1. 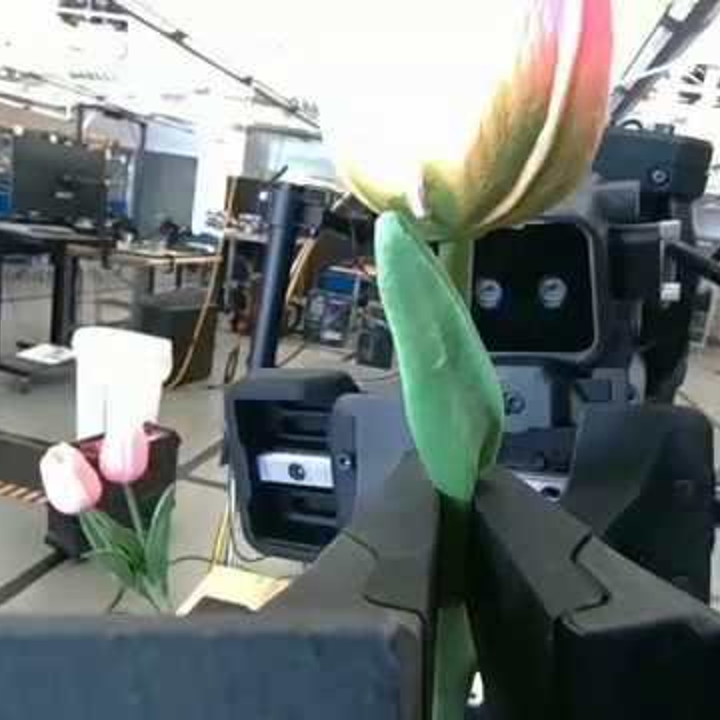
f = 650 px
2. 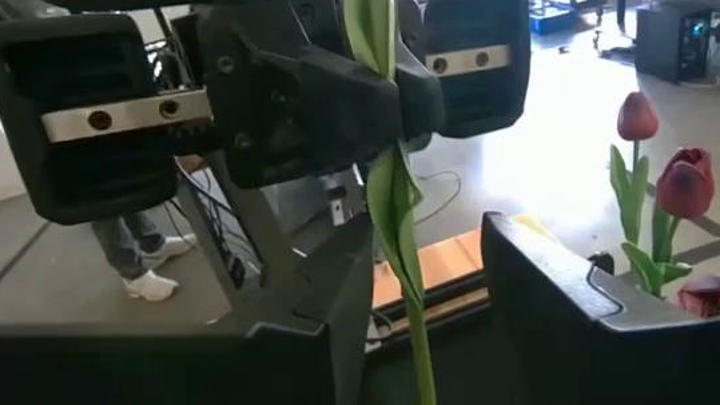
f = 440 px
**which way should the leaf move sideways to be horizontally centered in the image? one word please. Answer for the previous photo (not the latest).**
Right.

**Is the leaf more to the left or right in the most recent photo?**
Right.

